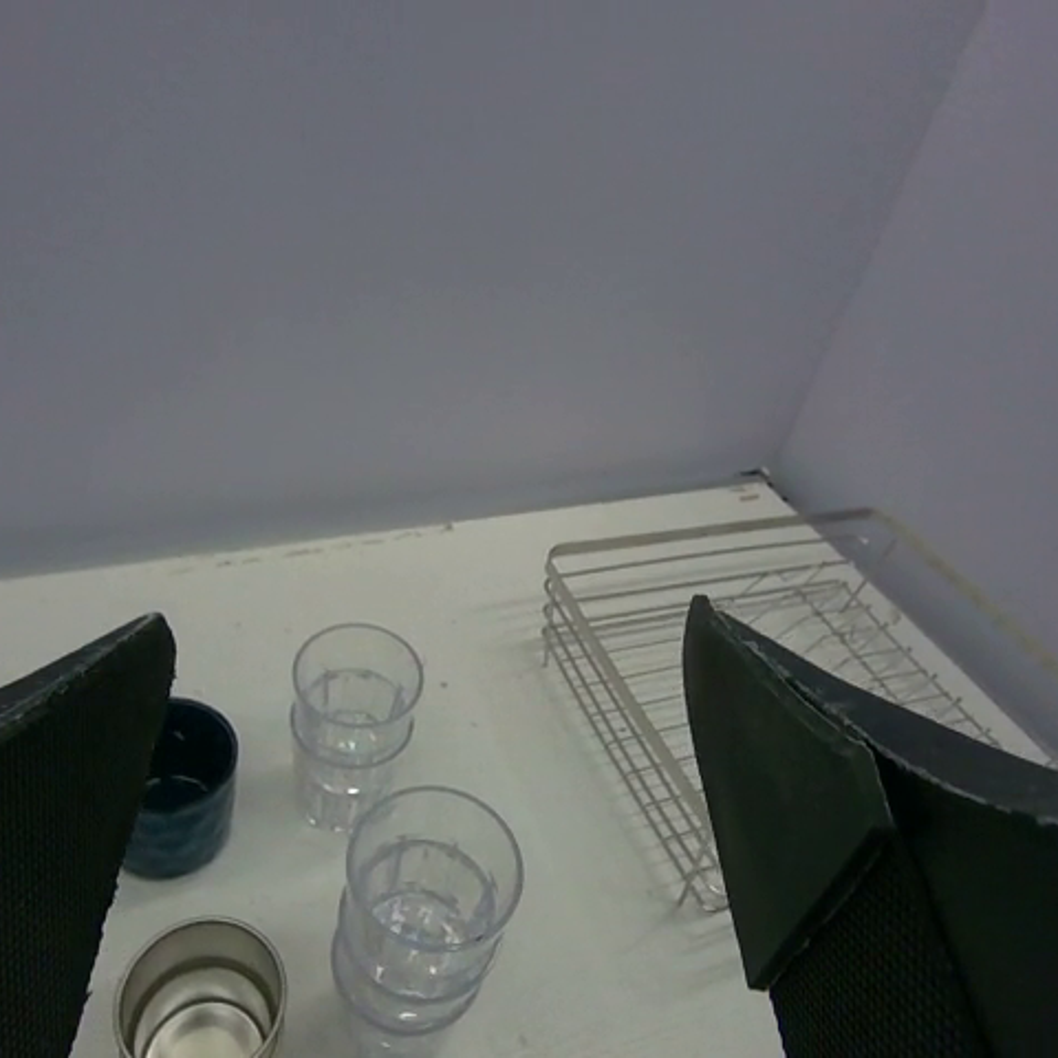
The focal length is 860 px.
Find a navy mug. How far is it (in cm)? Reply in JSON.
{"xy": [175, 827], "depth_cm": 52.1}
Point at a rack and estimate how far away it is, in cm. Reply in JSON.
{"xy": [810, 583], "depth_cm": 93.7}
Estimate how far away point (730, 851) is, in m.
0.122
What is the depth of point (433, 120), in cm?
66.8
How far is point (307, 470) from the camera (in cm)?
83.8
